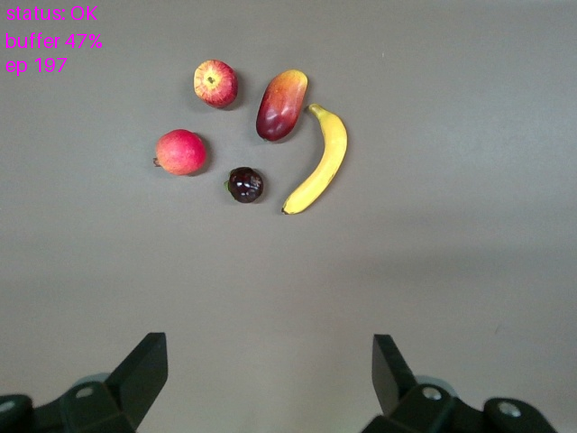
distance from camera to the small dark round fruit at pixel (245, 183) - 22.6 inches
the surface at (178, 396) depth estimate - 26.9 inches
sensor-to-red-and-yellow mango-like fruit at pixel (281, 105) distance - 21.7 inches
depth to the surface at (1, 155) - 25.2 inches
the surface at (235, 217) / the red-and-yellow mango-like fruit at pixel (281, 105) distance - 8.4 inches
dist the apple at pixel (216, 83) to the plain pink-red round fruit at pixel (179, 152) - 4.9 inches
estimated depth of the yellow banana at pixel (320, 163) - 22.9 inches
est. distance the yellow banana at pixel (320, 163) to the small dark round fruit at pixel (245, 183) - 5.0 inches
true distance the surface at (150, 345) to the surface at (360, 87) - 22.1 inches
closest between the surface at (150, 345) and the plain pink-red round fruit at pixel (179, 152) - the surface at (150, 345)
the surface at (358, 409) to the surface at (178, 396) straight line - 13.9 inches
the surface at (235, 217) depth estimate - 24.9 inches
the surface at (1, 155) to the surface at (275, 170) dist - 20.1 inches
